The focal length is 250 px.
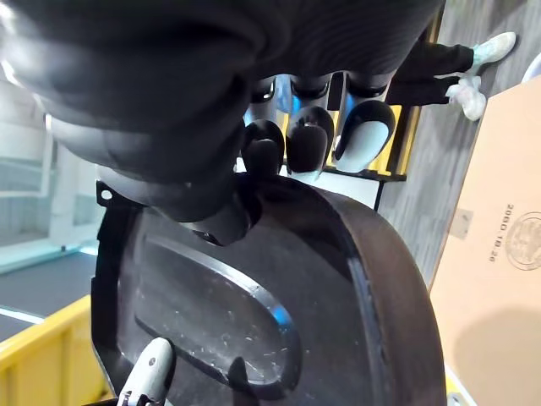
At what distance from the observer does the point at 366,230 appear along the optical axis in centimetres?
8.9

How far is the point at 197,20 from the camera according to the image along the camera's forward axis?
4.1 cm

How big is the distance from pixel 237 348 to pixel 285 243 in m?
0.07

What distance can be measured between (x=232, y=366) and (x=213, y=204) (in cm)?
12.1

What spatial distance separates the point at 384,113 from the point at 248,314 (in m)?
0.12

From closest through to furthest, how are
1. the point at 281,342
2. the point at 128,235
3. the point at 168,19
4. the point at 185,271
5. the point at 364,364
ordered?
the point at 168,19, the point at 364,364, the point at 281,342, the point at 185,271, the point at 128,235

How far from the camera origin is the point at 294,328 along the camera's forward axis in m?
0.13

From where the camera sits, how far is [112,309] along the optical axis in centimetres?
24.2

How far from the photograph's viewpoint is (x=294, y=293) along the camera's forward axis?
127 mm

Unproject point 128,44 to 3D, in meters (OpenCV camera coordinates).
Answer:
(-0.020, -0.026, 0.039)

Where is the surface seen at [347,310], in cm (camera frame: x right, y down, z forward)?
(3.5, 4.1, 10.9)

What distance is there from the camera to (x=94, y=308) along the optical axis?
0.24 m

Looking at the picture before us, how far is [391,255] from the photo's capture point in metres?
0.09

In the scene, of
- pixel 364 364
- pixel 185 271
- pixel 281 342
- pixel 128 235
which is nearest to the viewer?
pixel 364 364

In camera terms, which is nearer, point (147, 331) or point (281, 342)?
point (281, 342)

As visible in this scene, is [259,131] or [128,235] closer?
[259,131]

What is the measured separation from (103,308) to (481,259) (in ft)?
1.40

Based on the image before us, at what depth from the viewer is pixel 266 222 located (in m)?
0.12

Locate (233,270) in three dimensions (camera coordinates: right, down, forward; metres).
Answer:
(-0.018, 0.033, 0.152)

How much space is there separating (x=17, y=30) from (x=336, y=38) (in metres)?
0.06

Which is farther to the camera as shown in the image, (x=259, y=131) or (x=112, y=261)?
(x=112, y=261)

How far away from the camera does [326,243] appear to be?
11.1 cm

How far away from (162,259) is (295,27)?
18.2 centimetres
